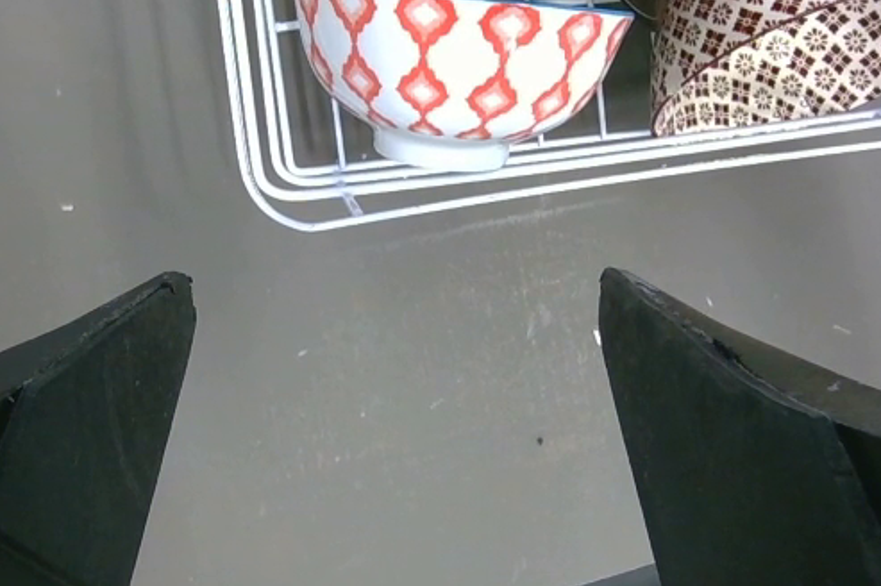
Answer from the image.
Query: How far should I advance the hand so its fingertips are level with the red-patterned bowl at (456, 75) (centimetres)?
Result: Roughly 7.9 centimetres
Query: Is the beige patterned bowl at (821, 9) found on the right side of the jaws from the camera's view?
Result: Yep
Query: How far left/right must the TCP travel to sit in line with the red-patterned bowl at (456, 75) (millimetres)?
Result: 18 millimetres to the right
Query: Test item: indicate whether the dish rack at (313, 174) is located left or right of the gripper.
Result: Left
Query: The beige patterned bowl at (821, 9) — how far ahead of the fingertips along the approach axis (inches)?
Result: Roughly 4.6 inches
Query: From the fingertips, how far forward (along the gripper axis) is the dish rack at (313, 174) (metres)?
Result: Roughly 0.130 metres
